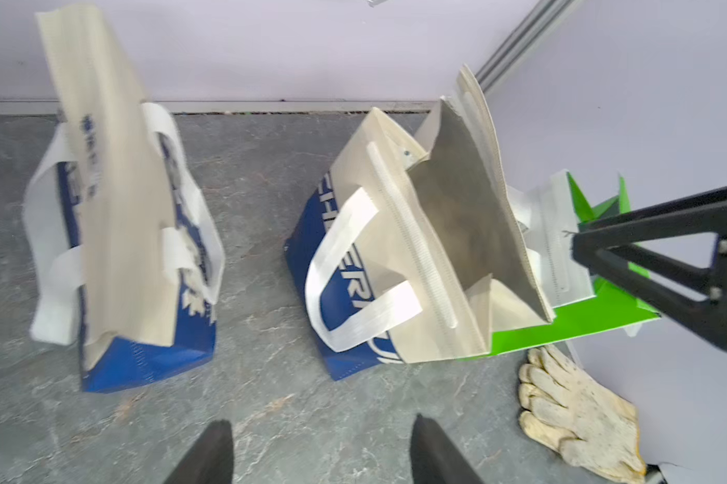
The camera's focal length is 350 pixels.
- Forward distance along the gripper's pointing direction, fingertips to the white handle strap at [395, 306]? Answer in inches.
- about 6.5 inches
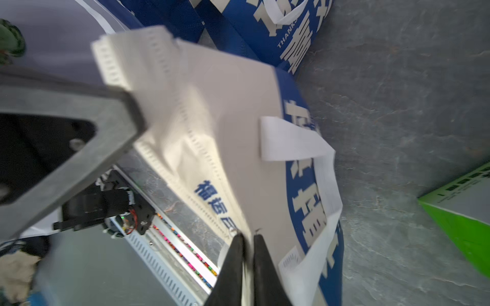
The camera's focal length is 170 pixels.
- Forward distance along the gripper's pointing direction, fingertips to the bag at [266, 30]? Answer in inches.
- about 7.5 inches
